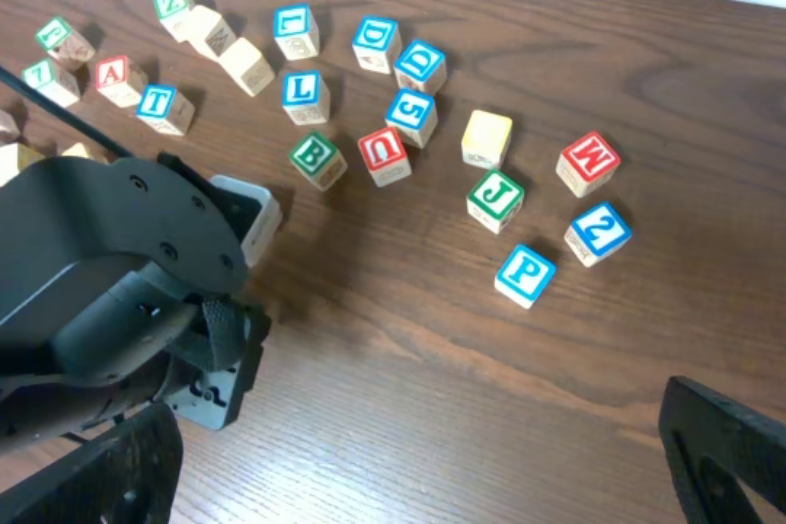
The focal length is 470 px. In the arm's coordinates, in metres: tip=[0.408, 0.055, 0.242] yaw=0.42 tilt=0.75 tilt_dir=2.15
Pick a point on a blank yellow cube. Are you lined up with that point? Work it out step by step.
Blank yellow cube: at (486, 139)
Where the gripper would land, going straight down: (457, 416)
Gap right in the image ≈ 0.027 m
Gap up in the image ≈ 0.194 m
Image right, in the arm's axes = (cos(yaw), sin(yaw)) = (cos(0.42), sin(0.42)) = (0.913, 0.408)
Image up, in the arm's axes = (-sin(yaw), cos(yaw)) = (-0.408, 0.913)
Move = gap right × image right + gap up × image up = 0.027 × (0.913, 0.408) + 0.194 × (-0.408, 0.913) = (-0.055, 0.188) m
Target = tip + move = (0.408, 0.055) + (-0.055, 0.188) = (0.353, 0.243) m
Distance to move = √((-0.055)² + 0.188²) = 0.196 m
Lined up (within 0.02 m)? 0.196 ≥ 0.02, so no
